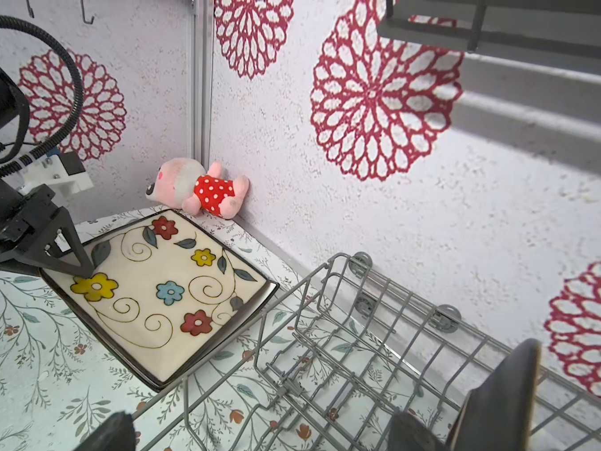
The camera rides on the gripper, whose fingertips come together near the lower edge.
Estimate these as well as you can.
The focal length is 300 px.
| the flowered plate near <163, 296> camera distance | 0.381 m |
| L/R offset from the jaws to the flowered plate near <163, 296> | left by 0.123 m |
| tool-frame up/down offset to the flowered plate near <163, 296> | down by 0.124 m |
